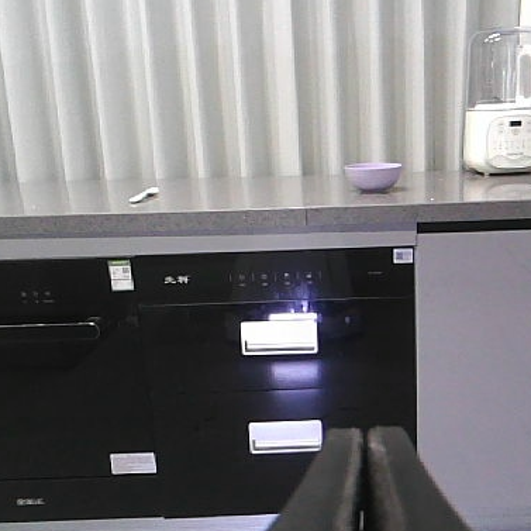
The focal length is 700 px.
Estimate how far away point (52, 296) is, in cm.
147.3
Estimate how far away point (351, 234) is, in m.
1.44
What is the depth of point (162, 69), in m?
1.97
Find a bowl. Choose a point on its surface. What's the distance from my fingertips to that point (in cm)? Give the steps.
Where the fingertips would meet: pixel (367, 481), depth ≈ 12.0 cm
Bowl: pixel (373, 175), depth ≈ 155.0 cm
Forward = object depth - fingertip depth = 155.0 - 12.0 = 143.0 cm
Right of the fingertips ≈ 1.6 cm
Down from the fingertips ≈ -32.1 cm
Straight-line distance = √(forward² + right² + down²) = √(143.0² + 1.6² + (-32.1)²) = 146.6 cm
